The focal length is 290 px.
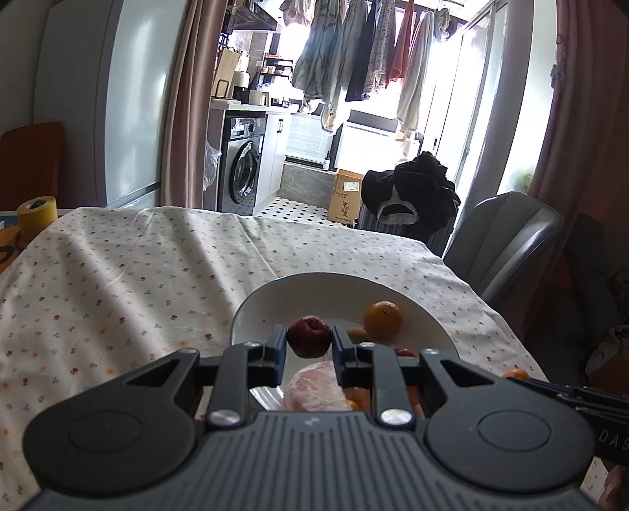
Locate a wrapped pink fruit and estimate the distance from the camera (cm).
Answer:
[315, 386], 18.7 cm

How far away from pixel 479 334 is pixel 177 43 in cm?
130.7

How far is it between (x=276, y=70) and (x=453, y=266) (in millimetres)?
2395

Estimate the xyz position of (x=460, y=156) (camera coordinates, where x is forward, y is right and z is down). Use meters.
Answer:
(1.384, 0.832, -0.582)

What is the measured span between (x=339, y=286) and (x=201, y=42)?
1.185m

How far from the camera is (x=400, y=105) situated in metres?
1.763

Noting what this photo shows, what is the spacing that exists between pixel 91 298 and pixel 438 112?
2.359 meters

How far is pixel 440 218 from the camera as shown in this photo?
1.149 m

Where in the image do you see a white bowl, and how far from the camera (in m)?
(315, 286), 0.311 m

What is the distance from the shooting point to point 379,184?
1.216m

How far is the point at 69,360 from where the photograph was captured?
18.2 cm

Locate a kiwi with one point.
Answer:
(356, 334)

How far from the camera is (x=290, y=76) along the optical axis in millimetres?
2297

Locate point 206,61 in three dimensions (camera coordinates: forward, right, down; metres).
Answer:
(0.964, -0.436, -0.845)

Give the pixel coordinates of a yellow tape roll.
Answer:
[37,216]

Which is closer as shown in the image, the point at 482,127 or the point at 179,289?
the point at 179,289

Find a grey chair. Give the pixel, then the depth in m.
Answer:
(507, 239), 0.862 m

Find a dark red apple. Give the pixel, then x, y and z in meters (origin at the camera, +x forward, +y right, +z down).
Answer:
(308, 335), at (0.130, -0.001, 0.033)

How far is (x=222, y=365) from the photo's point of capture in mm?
84

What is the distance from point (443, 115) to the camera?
1.865 m

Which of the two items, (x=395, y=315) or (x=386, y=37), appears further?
(x=386, y=37)

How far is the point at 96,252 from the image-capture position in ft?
1.069
